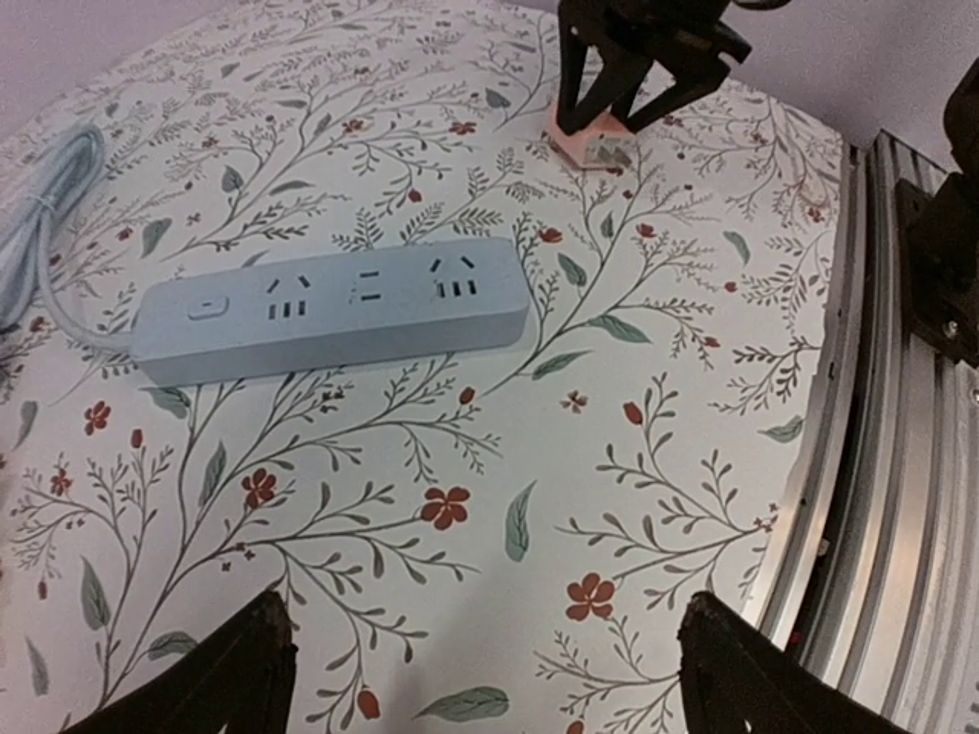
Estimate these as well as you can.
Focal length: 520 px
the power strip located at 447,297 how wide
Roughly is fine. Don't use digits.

Five centimetres

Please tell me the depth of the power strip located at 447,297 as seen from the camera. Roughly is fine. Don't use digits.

Twenty-one centimetres

